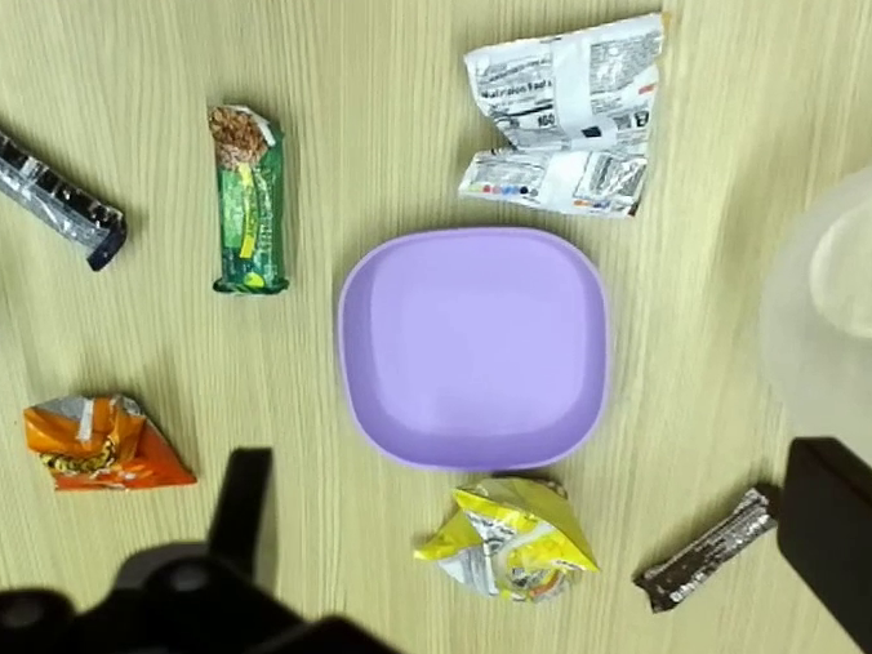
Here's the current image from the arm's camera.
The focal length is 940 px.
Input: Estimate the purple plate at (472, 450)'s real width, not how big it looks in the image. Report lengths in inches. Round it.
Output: ~7 inches.
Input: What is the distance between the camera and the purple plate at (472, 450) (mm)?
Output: ~701 millimetres.
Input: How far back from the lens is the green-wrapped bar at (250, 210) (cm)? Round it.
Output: ~63 centimetres.
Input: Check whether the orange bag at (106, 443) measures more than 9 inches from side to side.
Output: No.
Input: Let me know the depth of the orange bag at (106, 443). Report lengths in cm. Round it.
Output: ~70 centimetres.
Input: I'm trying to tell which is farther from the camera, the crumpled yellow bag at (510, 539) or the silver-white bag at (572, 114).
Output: The crumpled yellow bag.
